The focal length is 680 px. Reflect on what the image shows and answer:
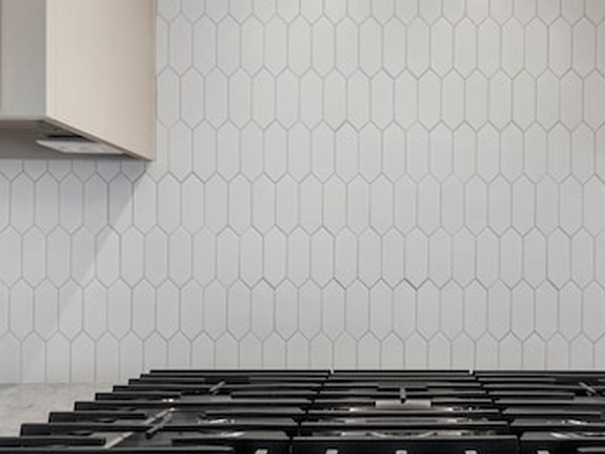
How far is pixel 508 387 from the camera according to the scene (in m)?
1.01

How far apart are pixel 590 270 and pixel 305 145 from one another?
60cm

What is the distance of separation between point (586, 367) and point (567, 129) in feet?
1.51

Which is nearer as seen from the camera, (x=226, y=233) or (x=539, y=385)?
(x=539, y=385)

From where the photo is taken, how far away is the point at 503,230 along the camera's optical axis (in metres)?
1.28

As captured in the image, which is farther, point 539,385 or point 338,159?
point 338,159

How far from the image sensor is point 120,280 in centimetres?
137

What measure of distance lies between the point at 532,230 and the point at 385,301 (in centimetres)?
32

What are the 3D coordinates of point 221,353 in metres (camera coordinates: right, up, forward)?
(-0.15, -0.25, 1.34)

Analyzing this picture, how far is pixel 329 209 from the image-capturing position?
4.35 feet

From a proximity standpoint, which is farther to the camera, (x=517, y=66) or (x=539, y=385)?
(x=517, y=66)

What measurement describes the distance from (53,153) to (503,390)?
92 centimetres

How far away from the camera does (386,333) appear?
1.29 meters

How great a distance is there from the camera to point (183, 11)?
1381 millimetres

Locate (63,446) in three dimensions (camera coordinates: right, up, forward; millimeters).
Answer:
(-265, -247, 799)

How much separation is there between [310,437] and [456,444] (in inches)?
6.7

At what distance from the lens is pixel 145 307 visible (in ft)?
4.47

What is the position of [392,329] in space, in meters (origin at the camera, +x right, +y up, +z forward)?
(0.17, -0.20, 1.29)

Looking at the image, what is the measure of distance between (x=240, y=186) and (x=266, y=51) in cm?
27

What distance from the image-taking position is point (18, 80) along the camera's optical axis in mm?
975

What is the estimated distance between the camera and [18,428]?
1038 mm
